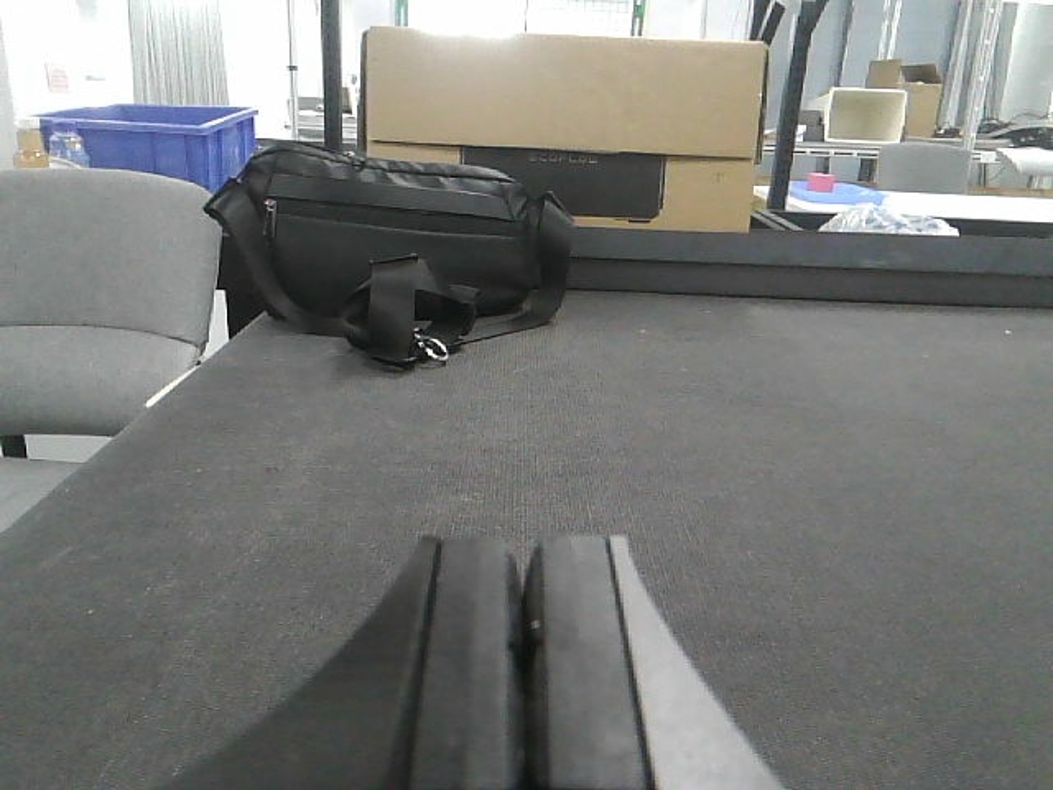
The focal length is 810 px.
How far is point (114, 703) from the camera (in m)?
0.310
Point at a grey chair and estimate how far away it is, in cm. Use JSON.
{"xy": [91, 282], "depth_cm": 120.3}
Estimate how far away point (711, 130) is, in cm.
92.1
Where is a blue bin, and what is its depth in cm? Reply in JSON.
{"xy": [145, 142], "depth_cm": 147.1}
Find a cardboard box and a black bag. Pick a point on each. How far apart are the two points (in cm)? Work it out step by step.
Cardboard box: pixel (561, 114), depth ≈ 91.7 cm
Black bag: pixel (387, 247), depth ≈ 79.2 cm
Difference in the image plane ≈ 24.5 cm
Depth difference = 91.7 − 79.2 = 12.5 cm
Straight-line distance = √(difference in the image plane² + depth difference²) = √(24.5² + 12.5²) = 27.5 cm
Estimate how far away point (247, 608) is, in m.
0.366
